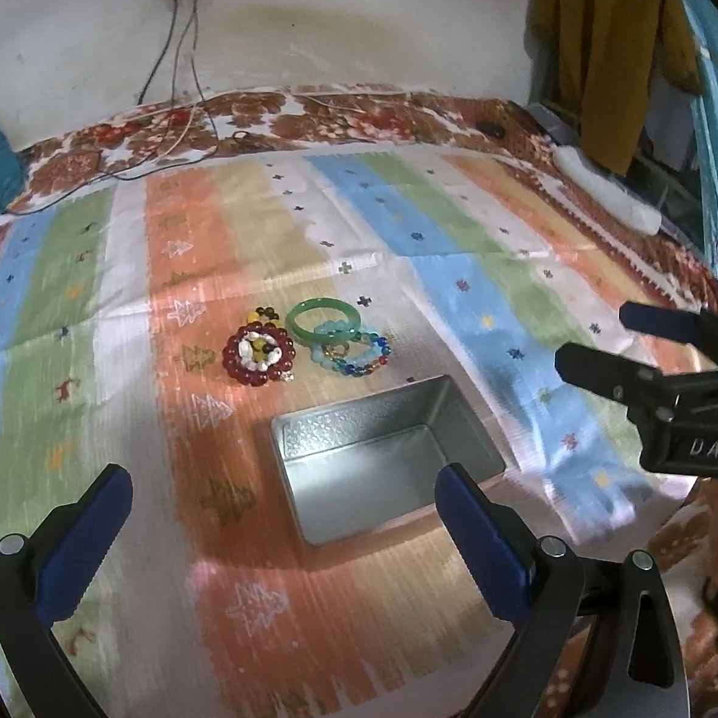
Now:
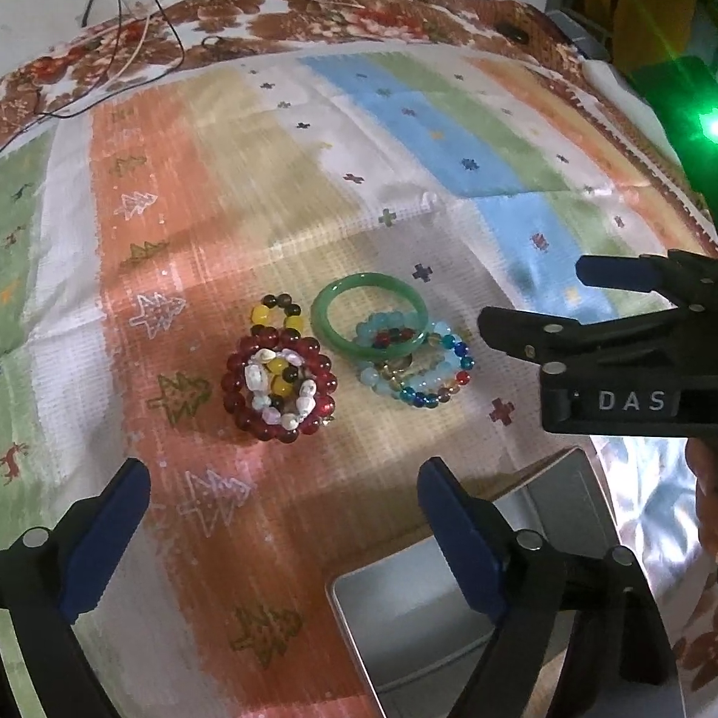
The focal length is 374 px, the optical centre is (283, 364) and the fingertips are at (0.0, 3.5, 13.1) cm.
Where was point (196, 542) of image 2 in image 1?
[191, 432]
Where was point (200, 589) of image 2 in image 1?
[187, 460]
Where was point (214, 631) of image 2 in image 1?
[191, 489]
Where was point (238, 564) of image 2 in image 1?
[216, 451]
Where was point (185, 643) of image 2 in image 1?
[167, 494]
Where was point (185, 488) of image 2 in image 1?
[190, 403]
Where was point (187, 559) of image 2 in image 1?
[183, 441]
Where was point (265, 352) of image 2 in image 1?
[252, 334]
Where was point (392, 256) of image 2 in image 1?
[345, 290]
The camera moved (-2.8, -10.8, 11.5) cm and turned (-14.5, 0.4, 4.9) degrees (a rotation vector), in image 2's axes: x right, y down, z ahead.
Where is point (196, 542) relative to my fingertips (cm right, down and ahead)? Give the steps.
Same point in image 1: (191, 432)
Lens distortion: significant, but it mostly cancels in the depth
Corrected for the turn = (191, 432) rotated by (14.5, -0.4, -4.9) degrees = (192, 344)
Disparity in y = 344 - 542 = -198 px
Pixels from centre = 344 - 364 = -20 px
Depth = (focal length * move down - pixels from centre * move ahead) / disparity = (374 * (-10.8) - (-20) * 11.5) / (-198) = (-4039.2 - (-230)) / (-198) = -3809.2 / (-198) = 19.2 cm
Right of the camera: about -5.0 cm
Down from the camera: about 10.1 cm
Offset = (right, down, depth) - fingertips = (-5.0, 10.1, 19.2) - (0.0, 3.5, 13.1) = (-5.0, 6.6, 6.1) cm
Between the fingers? no
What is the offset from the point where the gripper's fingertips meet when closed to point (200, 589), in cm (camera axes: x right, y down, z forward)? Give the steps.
Same point in image 1: (187, 460)
Lens distortion: too large to triangulate
Depth by eye: about 17.2 cm
Right of the camera: about -4.5 cm
Down from the camera: about 12.1 cm
Offset = (right, down, depth) - fingertips = (-4.5, 12.1, 17.2) - (0.0, 3.5, 13.1) = (-4.5, 8.6, 4.1) cm
Between the fingers? no
